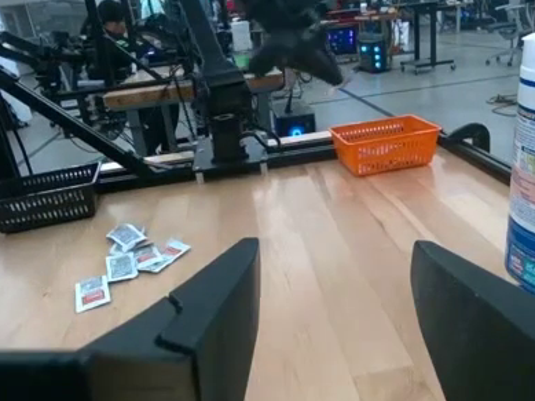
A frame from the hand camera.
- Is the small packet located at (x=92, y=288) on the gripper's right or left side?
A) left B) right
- A
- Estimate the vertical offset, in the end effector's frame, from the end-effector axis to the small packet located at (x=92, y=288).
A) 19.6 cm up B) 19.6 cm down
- B
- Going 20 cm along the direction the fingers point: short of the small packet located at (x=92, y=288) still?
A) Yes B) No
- A
